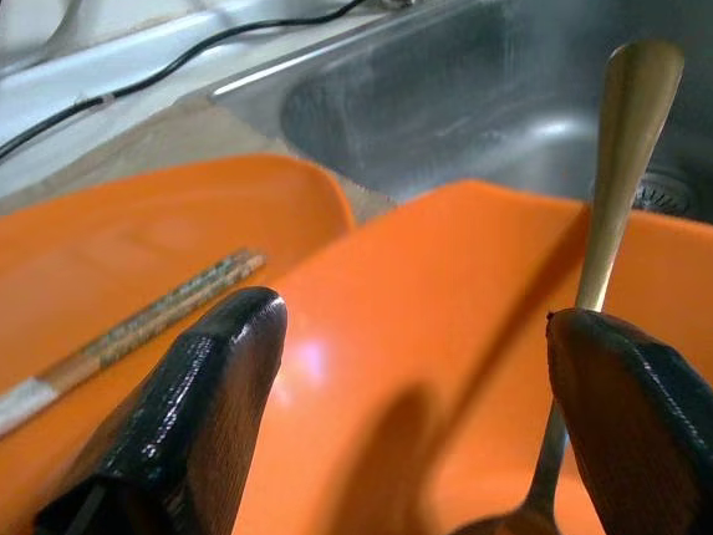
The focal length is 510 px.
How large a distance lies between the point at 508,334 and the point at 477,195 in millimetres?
42

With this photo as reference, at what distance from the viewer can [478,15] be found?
48.4 cm

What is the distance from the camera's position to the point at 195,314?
0.729ft

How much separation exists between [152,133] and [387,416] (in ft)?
0.930

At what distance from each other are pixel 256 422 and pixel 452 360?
76 millimetres

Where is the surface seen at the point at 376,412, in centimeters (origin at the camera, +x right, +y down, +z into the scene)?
(0.6, 4.2, 14.7)

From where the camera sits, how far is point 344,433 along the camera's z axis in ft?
0.466

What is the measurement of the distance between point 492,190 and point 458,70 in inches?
15.70

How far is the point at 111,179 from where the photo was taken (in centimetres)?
31.9

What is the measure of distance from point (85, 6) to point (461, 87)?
1.081ft

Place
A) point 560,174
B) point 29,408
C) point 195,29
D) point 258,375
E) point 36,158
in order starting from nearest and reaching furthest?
point 258,375 → point 29,408 → point 36,158 → point 195,29 → point 560,174

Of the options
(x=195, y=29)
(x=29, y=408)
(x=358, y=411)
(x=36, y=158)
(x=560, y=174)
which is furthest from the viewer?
(x=560, y=174)

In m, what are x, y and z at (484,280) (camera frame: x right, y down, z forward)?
(0.038, 0.004, 0.148)

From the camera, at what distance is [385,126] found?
1.517 feet

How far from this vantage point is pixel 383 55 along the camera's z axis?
43.4 cm

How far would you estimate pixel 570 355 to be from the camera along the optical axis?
0.094 m

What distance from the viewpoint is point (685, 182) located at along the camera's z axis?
0.524m

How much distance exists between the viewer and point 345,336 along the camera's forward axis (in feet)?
0.471

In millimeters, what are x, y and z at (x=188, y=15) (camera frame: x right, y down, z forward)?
(-139, -209, 426)

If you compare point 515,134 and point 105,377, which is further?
point 515,134

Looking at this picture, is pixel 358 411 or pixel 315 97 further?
pixel 315 97

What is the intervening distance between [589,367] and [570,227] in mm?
58

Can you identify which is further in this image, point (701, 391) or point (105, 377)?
point (105, 377)
